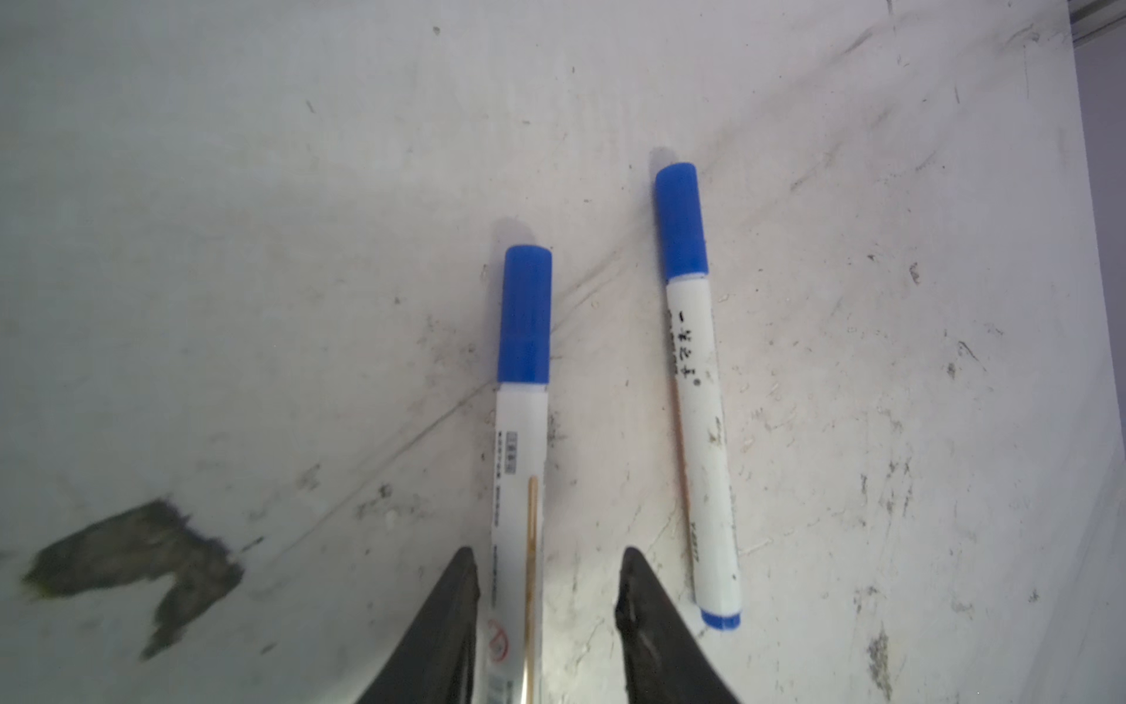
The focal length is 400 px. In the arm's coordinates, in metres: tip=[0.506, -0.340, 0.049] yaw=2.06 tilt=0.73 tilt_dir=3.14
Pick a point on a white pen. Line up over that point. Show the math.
White pen: at (678, 189)
Spot straight below the gripper: (536, 563)
Error right in the image ≈ 0.045 m
Error up in the image ≈ 0.102 m
Image right, in the arm's axes = (cos(yaw), sin(yaw)) = (cos(2.06), sin(2.06)) = (-0.470, 0.883)
Image up, in the arm's axes = (-sin(yaw), cos(yaw)) = (-0.883, -0.470)
Move = error right × image right + error up × image up = 0.045 × (-0.470, 0.883) + 0.102 × (-0.883, -0.470) = (-0.111, -0.008) m
Goal = tip + move = (0.506, -0.340) + (-0.111, -0.008) = (0.395, -0.348) m
Length of the move = √((-0.111)² + (-0.008)²) = 0.111 m
Lined up before the move (within 0.02 m)? 0.111 ≥ 0.02, so no
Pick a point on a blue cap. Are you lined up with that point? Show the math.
Blue cap: at (525, 301)
Spot straight below the gripper: (536, 563)
Error right in the image ≈ -0.005 m
Error up in the image ≈ 0.063 m
Image right, in the arm's axes = (cos(yaw), sin(yaw)) = (cos(2.06), sin(2.06)) = (-0.470, 0.883)
Image up, in the arm's axes = (-sin(yaw), cos(yaw)) = (-0.883, -0.470)
Move = error right × image right + error up × image up = -0.005 × (-0.470, 0.883) + 0.063 × (-0.883, -0.470) = (-0.053, -0.034) m
Goal = tip + move = (0.506, -0.340) + (-0.053, -0.034) = (0.453, -0.374) m
Length of the move = √((-0.053)² + (-0.034)²) = 0.063 m
Lined up (within 0.02 m)? 0.063 ≥ 0.02, so no
